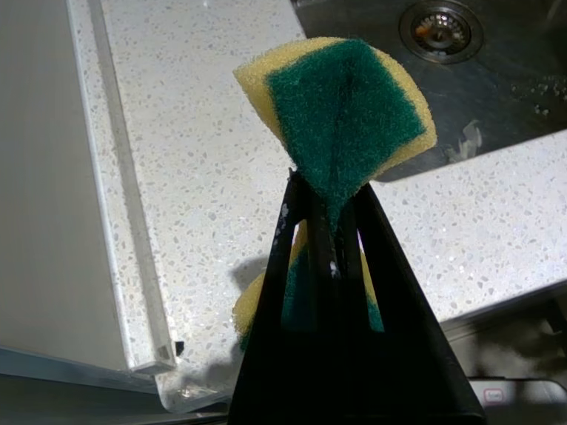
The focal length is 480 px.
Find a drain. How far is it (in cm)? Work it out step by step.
Position in the image: (441, 27)
Opposite edges: (400, 31), (481, 31)
Span in the image = 481 - 400 = 81 px
Real span ~ 11.0 cm
Depth = focal length * real span / span in the image = 480 * 11.0 / 81 = 65.2 cm
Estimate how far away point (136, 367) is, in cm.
23.4
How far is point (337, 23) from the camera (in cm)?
67.0
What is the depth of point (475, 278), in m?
0.273
